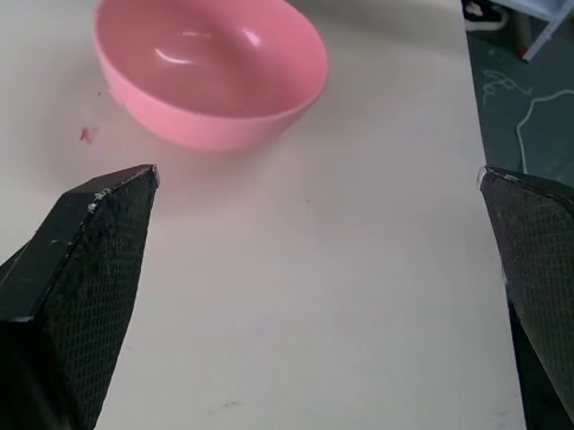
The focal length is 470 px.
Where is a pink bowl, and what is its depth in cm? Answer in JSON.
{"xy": [209, 57], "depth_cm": 30.5}
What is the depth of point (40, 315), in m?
0.057
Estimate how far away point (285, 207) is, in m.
0.254
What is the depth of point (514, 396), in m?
0.219
